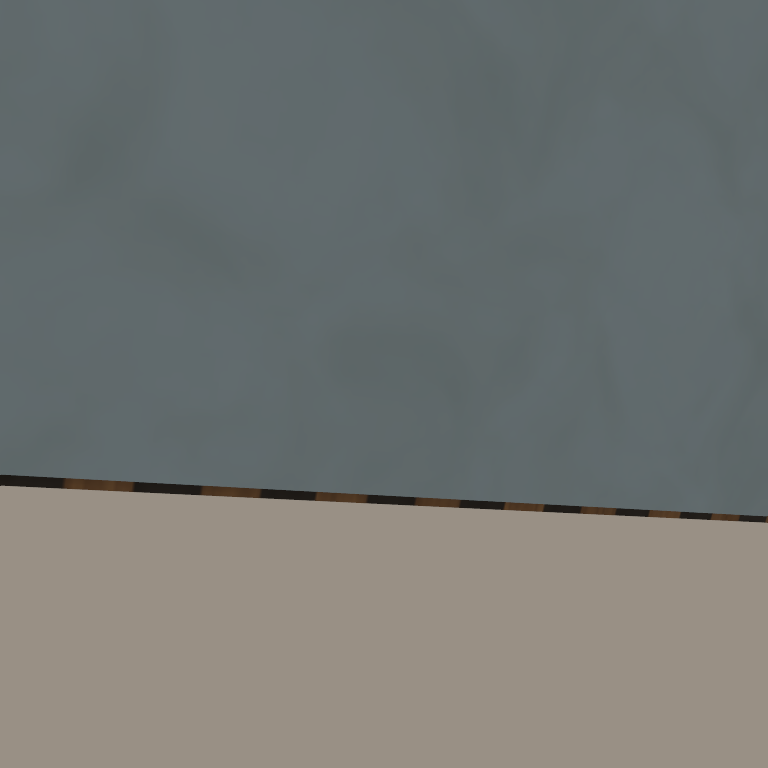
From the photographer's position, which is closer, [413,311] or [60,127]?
[60,127]

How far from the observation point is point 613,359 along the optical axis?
1.515m

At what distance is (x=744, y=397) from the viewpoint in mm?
1712

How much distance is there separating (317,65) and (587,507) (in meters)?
1.310

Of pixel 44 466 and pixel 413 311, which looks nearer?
pixel 44 466

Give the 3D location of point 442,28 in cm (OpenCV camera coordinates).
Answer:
(11.8, -71.8, 119.8)

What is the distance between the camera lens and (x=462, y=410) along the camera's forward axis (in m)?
1.384

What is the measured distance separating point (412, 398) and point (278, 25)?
77.6cm

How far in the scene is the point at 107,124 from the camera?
3.355ft

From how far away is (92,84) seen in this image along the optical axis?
1.004 metres

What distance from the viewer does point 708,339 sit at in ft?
5.313

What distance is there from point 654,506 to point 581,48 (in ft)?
3.894

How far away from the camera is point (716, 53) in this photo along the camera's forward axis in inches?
57.08

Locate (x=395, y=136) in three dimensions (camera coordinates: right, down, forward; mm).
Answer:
(23, -503, 1206)

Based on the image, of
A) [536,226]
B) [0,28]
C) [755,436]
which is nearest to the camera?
[0,28]

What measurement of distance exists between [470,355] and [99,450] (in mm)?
798

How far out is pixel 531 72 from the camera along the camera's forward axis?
4.217 ft

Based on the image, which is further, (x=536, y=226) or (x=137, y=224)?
(x=536, y=226)

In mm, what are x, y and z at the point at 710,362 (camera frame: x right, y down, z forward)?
(901, -59, 1638)

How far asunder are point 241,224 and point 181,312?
20.2cm

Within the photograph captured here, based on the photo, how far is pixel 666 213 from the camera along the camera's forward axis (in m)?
1.487

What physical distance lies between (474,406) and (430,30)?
79.7cm

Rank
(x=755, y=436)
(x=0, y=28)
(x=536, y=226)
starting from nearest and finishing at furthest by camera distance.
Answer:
(x=0, y=28) → (x=536, y=226) → (x=755, y=436)
